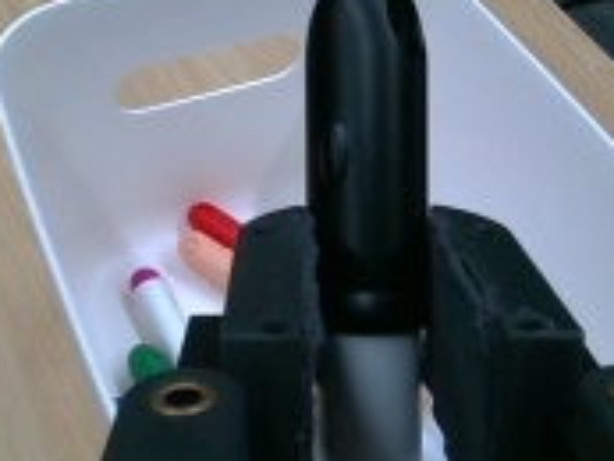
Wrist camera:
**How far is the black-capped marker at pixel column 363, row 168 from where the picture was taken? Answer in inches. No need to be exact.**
Maybe 4 inches.

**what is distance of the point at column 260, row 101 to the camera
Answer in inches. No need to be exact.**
Estimated at 14 inches.

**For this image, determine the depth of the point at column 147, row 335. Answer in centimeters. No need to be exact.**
Maybe 35 centimeters.

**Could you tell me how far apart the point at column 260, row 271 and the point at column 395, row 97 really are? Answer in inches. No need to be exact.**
I'd say 1 inch.

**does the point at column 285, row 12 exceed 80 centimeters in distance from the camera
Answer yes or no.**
No

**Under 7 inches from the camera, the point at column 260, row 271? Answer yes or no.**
Yes

